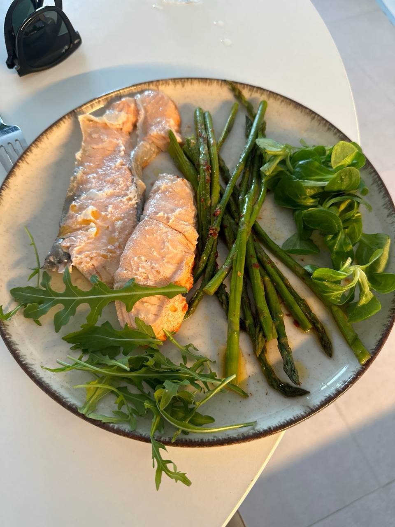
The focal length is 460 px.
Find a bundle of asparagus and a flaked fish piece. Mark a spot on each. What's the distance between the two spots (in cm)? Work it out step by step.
Bundle of asparagus: pixel (248, 249), depth: about 31.3 cm
Flaked fish piece: pixel (110, 183), depth: about 32.8 cm
Difference in the image plane: about 10.7 cm
Depth difference = 32.8 - 31.3 = 1.5 cm
Distance = sqrt(difference in the image plane^2 + depth difference^2) = sqrt(10.7^2 + 1.5^2) = 10.8 cm
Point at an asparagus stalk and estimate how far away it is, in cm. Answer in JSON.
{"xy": [237, 286], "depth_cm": 29.7}
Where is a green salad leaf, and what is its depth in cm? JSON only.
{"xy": [80, 297], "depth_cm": 27.6}
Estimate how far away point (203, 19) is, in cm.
41.9
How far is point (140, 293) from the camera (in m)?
0.276
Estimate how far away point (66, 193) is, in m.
0.334
